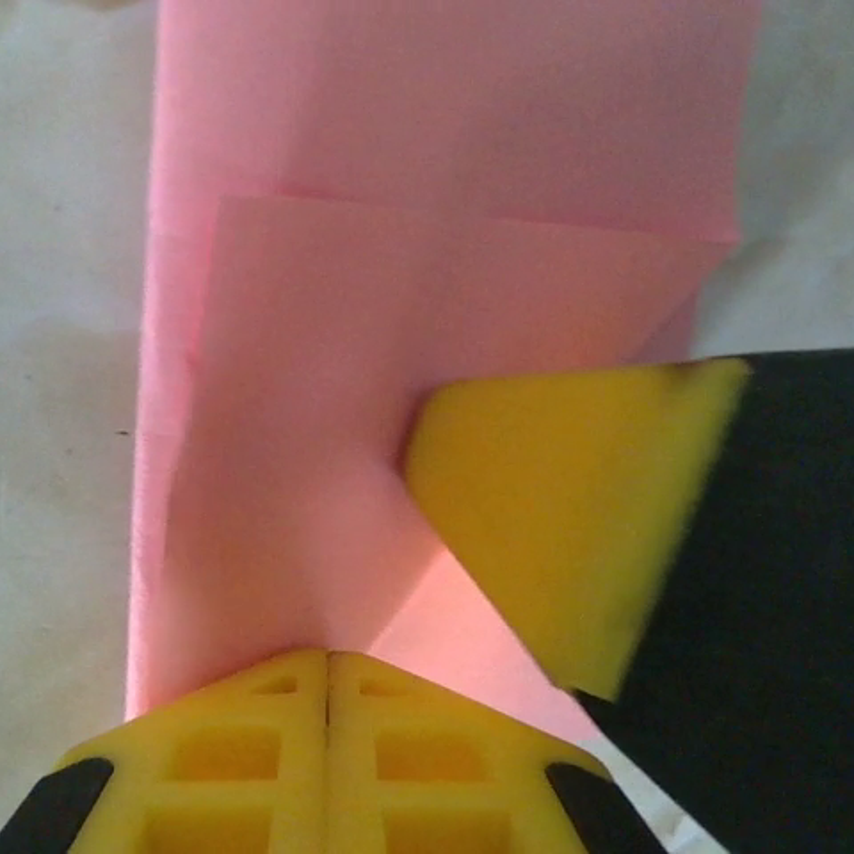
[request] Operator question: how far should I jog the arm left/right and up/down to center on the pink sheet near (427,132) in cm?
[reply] right: 1.2 cm / up: 6.8 cm
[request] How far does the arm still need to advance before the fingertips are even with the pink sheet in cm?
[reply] 2.2 cm
